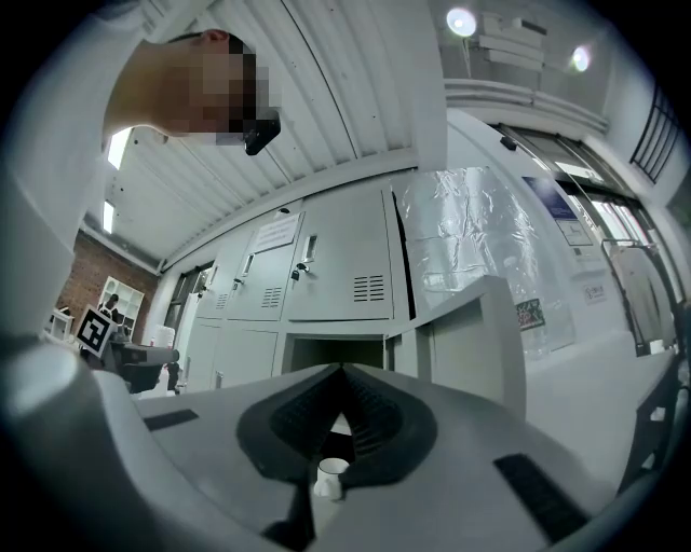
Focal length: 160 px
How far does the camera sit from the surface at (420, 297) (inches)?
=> Depth: 14.0 inches.
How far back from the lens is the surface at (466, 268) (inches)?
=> Its depth is about 13.5 inches.
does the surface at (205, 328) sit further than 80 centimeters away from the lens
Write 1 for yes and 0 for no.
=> 0
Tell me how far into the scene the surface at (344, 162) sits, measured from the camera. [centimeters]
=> It's about 133.9 centimeters away.
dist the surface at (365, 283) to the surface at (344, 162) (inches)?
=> Straight line: 58.3 inches.
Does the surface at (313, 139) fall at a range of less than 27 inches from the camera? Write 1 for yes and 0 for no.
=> 0
